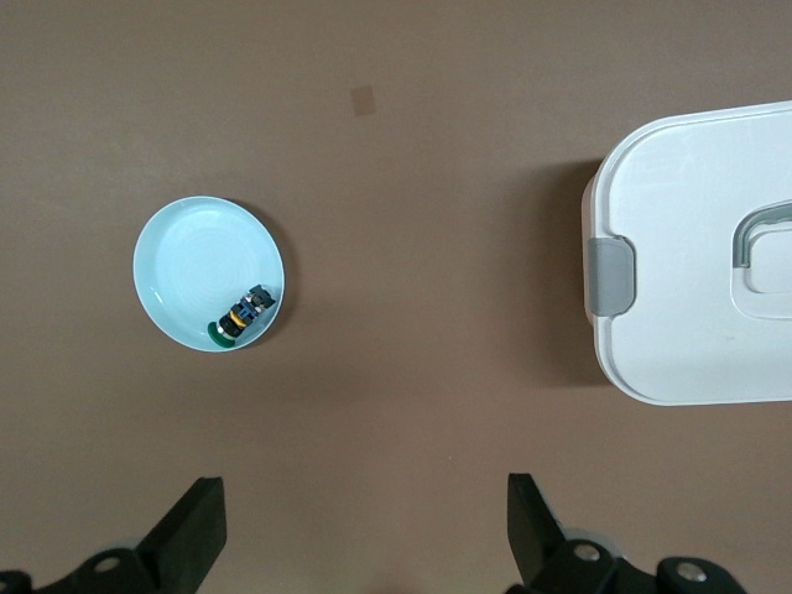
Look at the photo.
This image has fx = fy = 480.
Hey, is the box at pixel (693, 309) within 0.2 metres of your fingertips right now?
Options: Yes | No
No

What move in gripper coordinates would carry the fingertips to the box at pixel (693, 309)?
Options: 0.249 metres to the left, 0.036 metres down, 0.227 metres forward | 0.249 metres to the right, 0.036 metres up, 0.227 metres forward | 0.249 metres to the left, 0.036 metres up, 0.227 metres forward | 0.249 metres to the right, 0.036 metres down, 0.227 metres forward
0.249 metres to the right, 0.036 metres up, 0.227 metres forward

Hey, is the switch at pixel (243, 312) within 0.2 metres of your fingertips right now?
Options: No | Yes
No

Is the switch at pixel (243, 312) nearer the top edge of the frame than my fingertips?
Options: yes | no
yes

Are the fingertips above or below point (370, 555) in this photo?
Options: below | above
above

